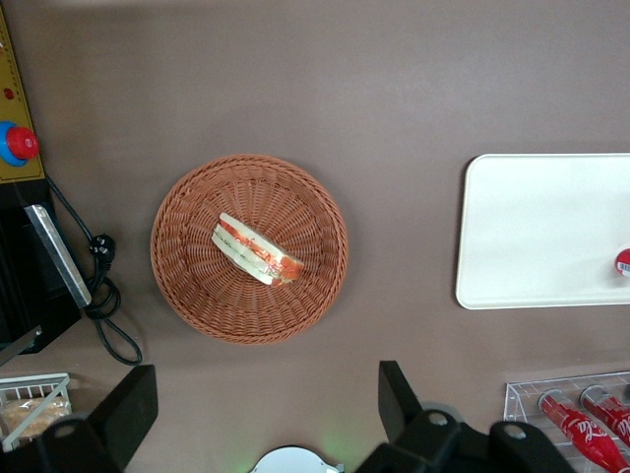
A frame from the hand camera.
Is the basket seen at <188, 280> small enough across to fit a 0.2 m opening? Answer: No.
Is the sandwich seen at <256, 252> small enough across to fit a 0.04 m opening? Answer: No.
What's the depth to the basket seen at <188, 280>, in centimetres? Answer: Maybe 60.5 cm.
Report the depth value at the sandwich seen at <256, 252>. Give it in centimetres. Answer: Roughly 57.4 cm.
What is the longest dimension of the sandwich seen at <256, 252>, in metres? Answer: I'd guess 0.145 m.
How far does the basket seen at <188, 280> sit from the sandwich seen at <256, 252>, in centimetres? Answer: The distance is about 12.6 cm.
